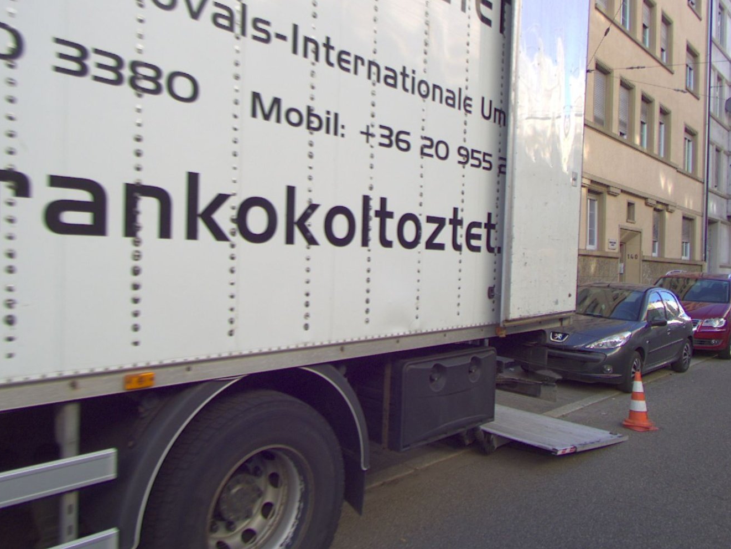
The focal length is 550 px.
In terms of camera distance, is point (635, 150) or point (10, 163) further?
point (635, 150)

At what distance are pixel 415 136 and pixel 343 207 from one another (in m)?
0.58

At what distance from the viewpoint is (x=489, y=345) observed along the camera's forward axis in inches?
194

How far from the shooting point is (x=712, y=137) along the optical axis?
2504 cm

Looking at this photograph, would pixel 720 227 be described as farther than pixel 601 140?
Yes

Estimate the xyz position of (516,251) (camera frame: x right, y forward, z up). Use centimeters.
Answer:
(95, 357, 14)

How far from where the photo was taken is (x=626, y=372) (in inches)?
297

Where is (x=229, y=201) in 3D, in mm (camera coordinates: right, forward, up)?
(-555, 2200, 283)

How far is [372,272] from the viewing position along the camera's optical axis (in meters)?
2.78

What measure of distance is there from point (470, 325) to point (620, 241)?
1606 cm

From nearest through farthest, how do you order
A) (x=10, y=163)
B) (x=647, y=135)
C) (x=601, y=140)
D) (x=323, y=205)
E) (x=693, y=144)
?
1. (x=10, y=163)
2. (x=323, y=205)
3. (x=601, y=140)
4. (x=647, y=135)
5. (x=693, y=144)

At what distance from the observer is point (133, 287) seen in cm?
192

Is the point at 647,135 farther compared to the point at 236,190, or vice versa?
the point at 647,135

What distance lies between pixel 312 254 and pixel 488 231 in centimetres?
152

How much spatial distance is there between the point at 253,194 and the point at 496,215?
75.9 inches

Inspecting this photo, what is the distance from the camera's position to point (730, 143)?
28.2m

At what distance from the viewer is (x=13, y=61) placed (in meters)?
1.59

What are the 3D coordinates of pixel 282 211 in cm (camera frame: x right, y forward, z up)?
(-36, 234, 26)

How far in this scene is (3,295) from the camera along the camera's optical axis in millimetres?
1618

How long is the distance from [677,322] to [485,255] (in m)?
6.87

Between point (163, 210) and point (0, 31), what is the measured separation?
716 millimetres

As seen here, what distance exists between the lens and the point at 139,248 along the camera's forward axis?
1924mm

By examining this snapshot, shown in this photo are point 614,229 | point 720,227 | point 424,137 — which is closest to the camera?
point 424,137
